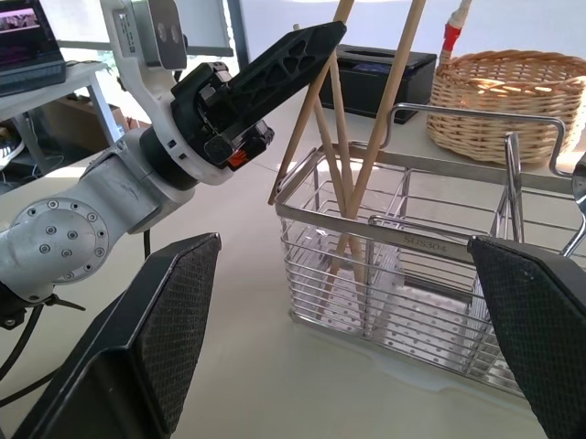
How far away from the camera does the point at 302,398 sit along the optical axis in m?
0.264

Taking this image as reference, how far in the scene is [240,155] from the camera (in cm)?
22.3

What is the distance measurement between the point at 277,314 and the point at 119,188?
0.173 m

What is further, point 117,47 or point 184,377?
point 117,47

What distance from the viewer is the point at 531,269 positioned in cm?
7.3

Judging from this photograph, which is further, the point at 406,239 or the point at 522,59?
the point at 522,59

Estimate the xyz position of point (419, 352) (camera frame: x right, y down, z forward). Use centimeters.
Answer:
(9.9, 10.2, 27.5)

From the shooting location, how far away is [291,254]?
261mm

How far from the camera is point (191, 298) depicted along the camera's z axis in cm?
8.0

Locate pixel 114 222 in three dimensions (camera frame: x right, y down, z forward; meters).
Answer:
(-0.110, 0.002, 0.227)

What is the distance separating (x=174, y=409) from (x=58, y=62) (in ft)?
4.557

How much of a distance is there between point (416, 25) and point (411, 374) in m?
0.239

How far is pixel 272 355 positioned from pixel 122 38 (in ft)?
0.789

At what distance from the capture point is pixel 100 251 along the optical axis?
22.2 cm

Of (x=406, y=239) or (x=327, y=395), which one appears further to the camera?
(x=327, y=395)

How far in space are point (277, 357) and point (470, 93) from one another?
39.4 cm

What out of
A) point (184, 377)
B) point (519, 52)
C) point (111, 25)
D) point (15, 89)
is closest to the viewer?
point (184, 377)

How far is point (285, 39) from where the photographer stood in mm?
195

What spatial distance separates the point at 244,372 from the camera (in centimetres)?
28.3

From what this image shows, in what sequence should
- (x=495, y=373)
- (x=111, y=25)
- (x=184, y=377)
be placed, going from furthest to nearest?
1. (x=495, y=373)
2. (x=111, y=25)
3. (x=184, y=377)

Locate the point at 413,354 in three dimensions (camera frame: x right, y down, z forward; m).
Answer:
(0.094, 0.103, 0.274)

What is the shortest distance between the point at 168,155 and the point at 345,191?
0.397 ft

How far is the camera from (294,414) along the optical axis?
254mm
